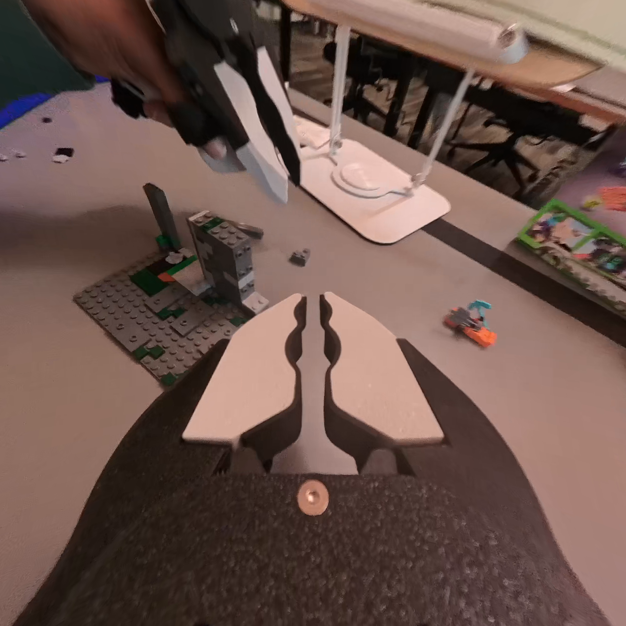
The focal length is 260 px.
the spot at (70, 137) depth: 35.1cm
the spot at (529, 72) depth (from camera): 21.1cm
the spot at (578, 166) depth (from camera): 208.8cm
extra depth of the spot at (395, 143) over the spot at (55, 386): 29.2cm
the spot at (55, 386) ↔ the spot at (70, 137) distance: 36.5cm
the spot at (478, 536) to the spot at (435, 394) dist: 3.4cm
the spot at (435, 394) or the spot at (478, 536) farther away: the spot at (435, 394)
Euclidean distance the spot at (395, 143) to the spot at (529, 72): 28.5cm
